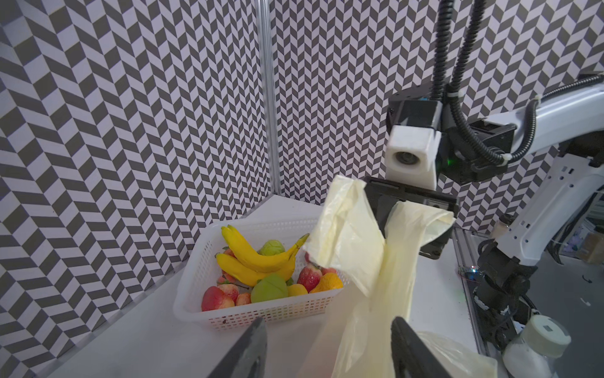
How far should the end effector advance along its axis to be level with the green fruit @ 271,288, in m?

About 0.235 m

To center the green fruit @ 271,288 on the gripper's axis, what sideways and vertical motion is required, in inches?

3.8 in to the left and 8.8 in down

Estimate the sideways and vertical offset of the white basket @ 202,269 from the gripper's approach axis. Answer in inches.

10.0 in to the left and 8.8 in down

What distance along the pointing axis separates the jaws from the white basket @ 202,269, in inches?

About 11.1 in

